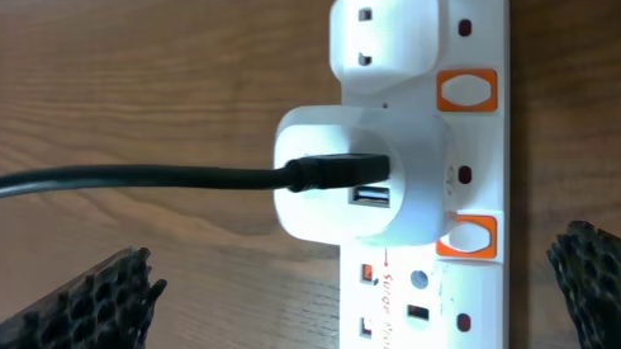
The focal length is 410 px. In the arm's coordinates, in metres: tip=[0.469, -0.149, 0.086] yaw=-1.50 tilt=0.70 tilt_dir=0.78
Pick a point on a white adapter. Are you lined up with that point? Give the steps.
White adapter: pixel (415, 225)
Going straight down, the gripper lands at: (402, 239)
Error right in the picture ≈ 0.004 m
Error up in the picture ≈ 0.005 m
Picture right, in the arm's axes = (cos(yaw), sin(yaw)) = (cos(-1.50), sin(-1.50)) = (0.071, -0.997)
Picture up, in the arm's axes = (-sin(yaw), cos(yaw)) = (0.997, 0.071)
Move = error right · picture right + error up · picture up = 0.004 · (0.071, -0.997) + 0.005 · (0.997, 0.071) = (0.005, -0.004) m
Target = tip + move = (0.469, -0.149) + (0.005, -0.004) = (0.474, -0.153) m
Distance to move = √(0.005² + (-0.004)²) = 0.006 m
Lined up (within 0.02 m)? 0.006 < 0.02, so yes
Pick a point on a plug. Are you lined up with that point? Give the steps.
Plug: pixel (384, 15)
Going straight down, the gripper lands at: (402, 239)
Error right in the picture ≈ -0.015 m
Error up in the picture ≈ 0.083 m
Picture right, in the arm's axes = (cos(yaw), sin(yaw)) = (cos(-1.50), sin(-1.50)) = (0.071, -0.997)
Picture up, in the arm's axes = (-sin(yaw), cos(yaw)) = (0.997, 0.071)
Move = error right · picture right + error up · picture up = -0.015 · (0.071, -0.997) + 0.083 · (0.997, 0.071) = (0.082, 0.021) m
Target = tip + move = (0.469, -0.149) + (0.082, 0.021) = (0.551, -0.128) m
Distance to move = √(0.082² + 0.021²) = 0.085 m
Lined up (within 0.02 m)? 0.085 ≥ 0.02, so no
